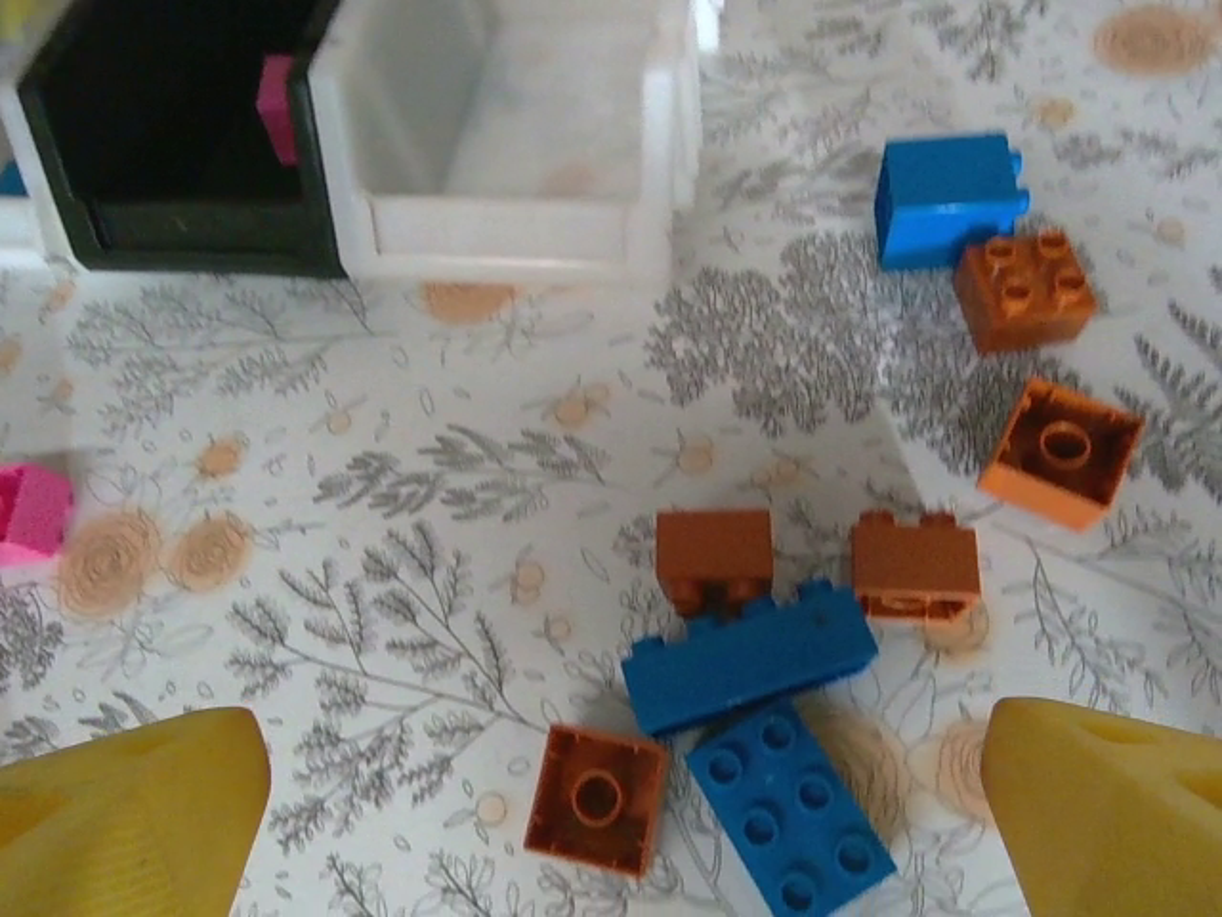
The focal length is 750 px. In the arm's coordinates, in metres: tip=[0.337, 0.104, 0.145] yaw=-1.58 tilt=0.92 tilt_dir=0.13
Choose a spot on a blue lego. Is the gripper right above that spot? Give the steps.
Blue lego: pixel (812, 854)
Spot straight below the gripper: (699, 790)
Gap right in the image ~ 0.026 m
Gap up in the image ~ -0.016 m
Image right, in the arm's axes = (cos(yaw), sin(yaw)) = (cos(-1.58), sin(-1.58)) = (-0.009, -1.000)
Image up, in the arm's axes = (-sin(yaw), cos(yaw)) = (1.000, -0.009)
Move = gap right * image right + gap up * image up = 0.026 * (-0.009, -1.000) + (-0.016) * (1.000, -0.009) = (-0.016, -0.026) m
Target = tip + move = (0.337, 0.104) + (-0.016, -0.026) = (0.321, 0.078) m
Length of the move = sqrt((-0.016)**2 + (-0.026)**2) = 0.031 m
Lined up (within 0.02 m)? 0.031 >= 0.02, so no
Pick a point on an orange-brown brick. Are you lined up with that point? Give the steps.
Orange-brown brick: pixel (1024, 291)
Spot straight below the gripper: (699, 790)
Gap right in the image ~ 0.111 m
Gap up in the image ~ 0.138 m
Image right, in the arm's axes = (cos(yaw), sin(yaw)) = (cos(-1.58), sin(-1.58)) = (-0.009, -1.000)
Image up, in the arm's axes = (-sin(yaw), cos(yaw)) = (1.000, -0.009)
Move = gap right * image right + gap up * image up = 0.111 * (-0.009, -1.000) + 0.138 * (1.000, -0.009) = (0.137, -0.112) m
Target = tip + move = (0.337, 0.104) + (0.137, -0.112) = (0.474, -0.008) m
Length of the move = sqrt(0.137**2 + (-0.112)**2) = 0.177 m
Lined up (within 0.02 m)? 0.177 >= 0.02, so no
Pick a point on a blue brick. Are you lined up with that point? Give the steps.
Blue brick: pixel (778, 650)
Spot straight below the gripper: (699, 790)
Gap right in the image ~ 0.023 m
Gap up in the image ~ 0.031 m
Image right, in the arm's axes = (cos(yaw), sin(yaw)) = (cos(-1.58), sin(-1.58)) = (-0.009, -1.000)
Image up, in the arm's axes = (-sin(yaw), cos(yaw)) = (1.000, -0.009)
Move = gap right * image right + gap up * image up = 0.023 * (-0.009, -1.000) + 0.031 * (1.000, -0.009) = (0.031, -0.023) m
Target = tip + move = (0.337, 0.104) + (0.031, -0.023) = (0.368, 0.081) m
Length of the move = sqrt(0.031**2 + (-0.023)**2) = 0.039 m
Lined up (within 0.02 m)? 0.039 >= 0.02, so no
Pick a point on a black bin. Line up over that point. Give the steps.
Black bin: pixel (167, 176)
Spot straight below the gripper: (699, 790)
Gap right in the image ~ -0.214 m
Gap up in the image ~ 0.248 m
Image right, in the arm's axes = (cos(yaw), sin(yaw)) = (cos(-1.58), sin(-1.58)) = (-0.009, -1.000)
Image up, in the arm's axes = (-sin(yaw), cos(yaw)) = (1.000, -0.009)
Move = gap right * image right + gap up * image up = -0.214 * (-0.009, -1.000) + 0.248 * (1.000, -0.009) = (0.250, 0.212) m
Target = tip + move = (0.337, 0.104) + (0.250, 0.212) = (0.587, 0.316) m
Length of the move = sqrt(0.250**2 + 0.212**2) = 0.328 m
Already lined up (within 0.02 m)? 0.328 >= 0.02, so no
